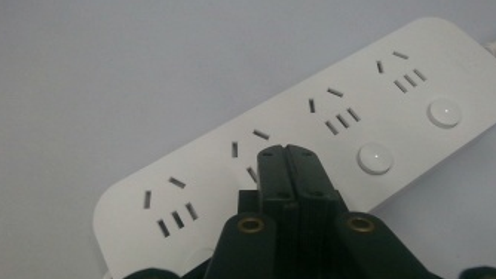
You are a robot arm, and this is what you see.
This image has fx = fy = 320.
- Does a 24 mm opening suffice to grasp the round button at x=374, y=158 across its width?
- Yes.
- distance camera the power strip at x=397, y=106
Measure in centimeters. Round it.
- About 15 cm.
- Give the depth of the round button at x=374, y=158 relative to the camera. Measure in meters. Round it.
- About 0.14 m.
